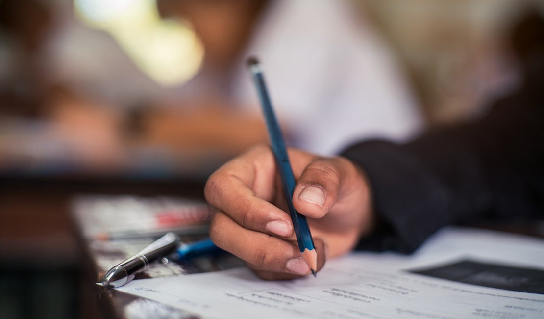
The pencil at pixel x=283, y=166 lies at roughly 49.7 cm from the camera.
In camera coordinates, point x=342, y=240 has a depth of 56.3 cm.
Between the silver pen at pixel x=139, y=261 and point x=507, y=197, the greater distance from the camera belongs to point x=507, y=197.
